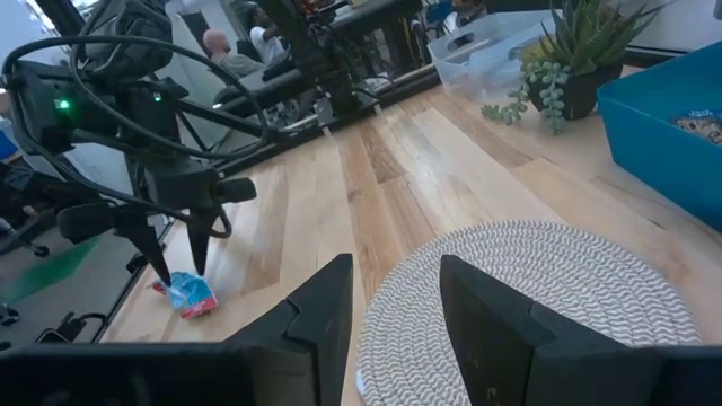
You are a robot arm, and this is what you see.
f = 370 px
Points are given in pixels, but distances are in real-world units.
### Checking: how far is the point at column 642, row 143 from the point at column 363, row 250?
I'd say 24.4 centimeters.

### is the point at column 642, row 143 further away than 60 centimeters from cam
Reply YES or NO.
NO.

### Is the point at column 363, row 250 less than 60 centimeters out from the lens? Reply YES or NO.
YES.

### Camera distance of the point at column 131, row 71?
The camera is 34.8 centimeters from the point at column 131, row 71.

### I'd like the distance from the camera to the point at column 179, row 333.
Maybe 36.6 centimeters.

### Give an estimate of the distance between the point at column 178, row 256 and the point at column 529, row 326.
Around 54.4 centimeters, point to point.

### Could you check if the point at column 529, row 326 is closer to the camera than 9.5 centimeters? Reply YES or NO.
YES.

